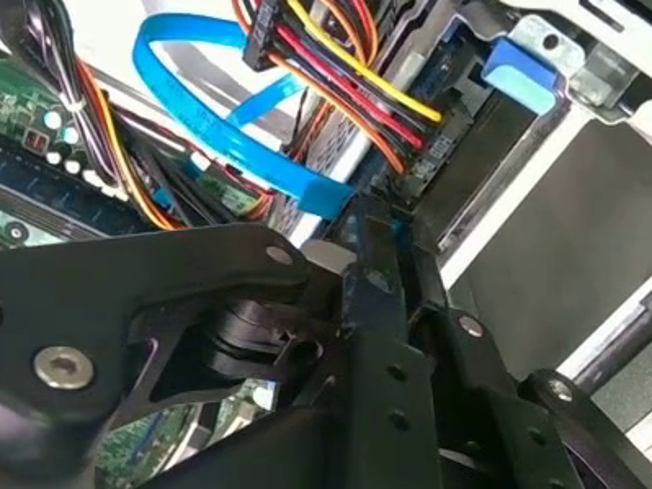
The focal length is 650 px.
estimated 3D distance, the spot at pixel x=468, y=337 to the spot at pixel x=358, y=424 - 50 millimetres
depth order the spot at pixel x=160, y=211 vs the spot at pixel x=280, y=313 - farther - The spot at pixel x=160, y=211
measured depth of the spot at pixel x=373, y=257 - 127 millimetres
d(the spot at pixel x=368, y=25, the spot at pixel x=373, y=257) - 99 millimetres
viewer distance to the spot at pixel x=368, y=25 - 198 millimetres
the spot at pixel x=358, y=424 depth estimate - 76 millimetres
